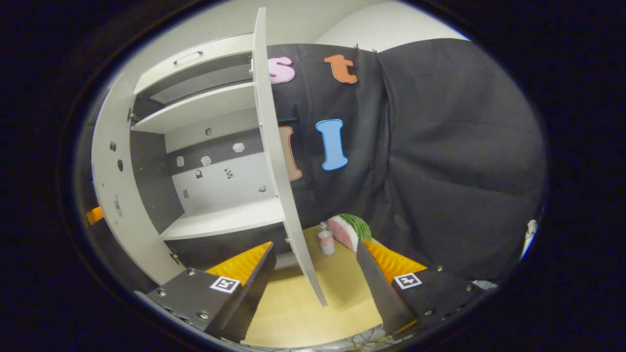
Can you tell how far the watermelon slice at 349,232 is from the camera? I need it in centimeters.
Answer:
60.7 centimeters.
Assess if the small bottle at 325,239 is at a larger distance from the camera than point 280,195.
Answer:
Yes.
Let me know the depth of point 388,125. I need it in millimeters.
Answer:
790 millimeters.
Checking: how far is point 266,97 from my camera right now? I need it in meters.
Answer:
0.125 meters.
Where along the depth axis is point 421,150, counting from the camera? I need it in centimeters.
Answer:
62.8 centimeters.
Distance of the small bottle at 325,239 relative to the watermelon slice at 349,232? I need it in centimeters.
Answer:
11.0 centimeters.
